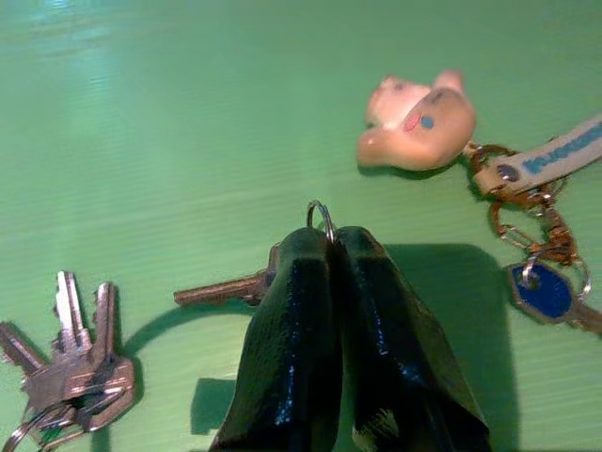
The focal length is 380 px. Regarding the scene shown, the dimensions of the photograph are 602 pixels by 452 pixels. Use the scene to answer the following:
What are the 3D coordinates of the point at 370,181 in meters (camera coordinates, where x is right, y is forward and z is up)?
(0.025, 0.137, 0.015)

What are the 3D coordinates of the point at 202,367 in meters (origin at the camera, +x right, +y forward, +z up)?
(-0.029, 0.113, -0.043)

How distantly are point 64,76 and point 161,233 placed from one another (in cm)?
9.9

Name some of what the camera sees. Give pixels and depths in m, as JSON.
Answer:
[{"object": "single key", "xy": [221, 286], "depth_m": 0.122}]

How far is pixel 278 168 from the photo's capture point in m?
0.14

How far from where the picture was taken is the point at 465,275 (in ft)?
0.40

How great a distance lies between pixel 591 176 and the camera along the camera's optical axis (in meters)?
0.13

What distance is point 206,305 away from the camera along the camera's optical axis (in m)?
0.12

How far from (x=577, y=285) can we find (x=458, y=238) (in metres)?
0.04

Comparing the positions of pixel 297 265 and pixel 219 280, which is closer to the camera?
pixel 297 265

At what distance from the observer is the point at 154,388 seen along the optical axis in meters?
0.11

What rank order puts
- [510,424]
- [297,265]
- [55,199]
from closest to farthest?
[297,265], [510,424], [55,199]

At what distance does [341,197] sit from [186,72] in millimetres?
93

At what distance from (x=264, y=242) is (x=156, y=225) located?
0.129 feet

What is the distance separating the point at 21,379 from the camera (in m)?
0.12

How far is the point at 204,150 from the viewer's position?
0.485 ft

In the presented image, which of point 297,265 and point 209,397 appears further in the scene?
point 209,397

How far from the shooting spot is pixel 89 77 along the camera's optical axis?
6.68 inches
